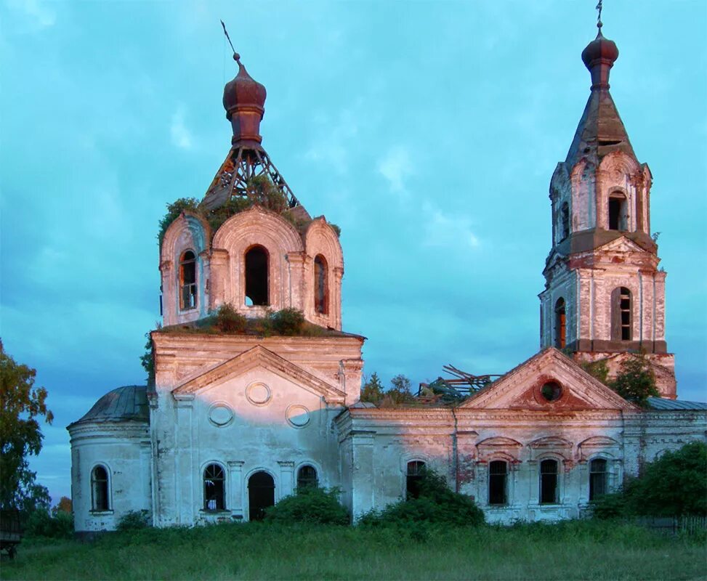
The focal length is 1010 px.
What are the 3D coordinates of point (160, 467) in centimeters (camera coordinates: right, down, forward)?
(-474, 434, 2475)

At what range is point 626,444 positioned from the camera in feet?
84.7

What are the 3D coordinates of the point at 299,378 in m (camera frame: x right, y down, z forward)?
(-1.39, 2.24, 25.77)

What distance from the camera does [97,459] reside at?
25.9 metres

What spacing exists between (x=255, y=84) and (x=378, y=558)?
16446mm

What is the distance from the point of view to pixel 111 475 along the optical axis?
25.7m

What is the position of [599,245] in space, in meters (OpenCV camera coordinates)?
(7.68, -1.40, 31.53)

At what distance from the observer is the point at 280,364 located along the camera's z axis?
84.2 feet

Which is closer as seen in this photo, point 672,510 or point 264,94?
point 672,510

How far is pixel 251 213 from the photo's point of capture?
87.6 feet

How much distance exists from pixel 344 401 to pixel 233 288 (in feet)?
13.6

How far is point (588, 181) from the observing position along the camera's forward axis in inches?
1271

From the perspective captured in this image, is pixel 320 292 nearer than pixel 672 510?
No

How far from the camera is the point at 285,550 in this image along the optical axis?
19.8 m

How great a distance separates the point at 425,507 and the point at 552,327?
11.5 meters

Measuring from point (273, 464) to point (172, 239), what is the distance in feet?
22.1

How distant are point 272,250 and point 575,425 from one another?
9.09 meters

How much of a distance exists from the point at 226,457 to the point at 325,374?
3.30 m

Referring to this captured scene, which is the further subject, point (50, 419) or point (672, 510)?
point (50, 419)

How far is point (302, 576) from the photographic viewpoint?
16891 millimetres

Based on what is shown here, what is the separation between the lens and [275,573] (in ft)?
56.1
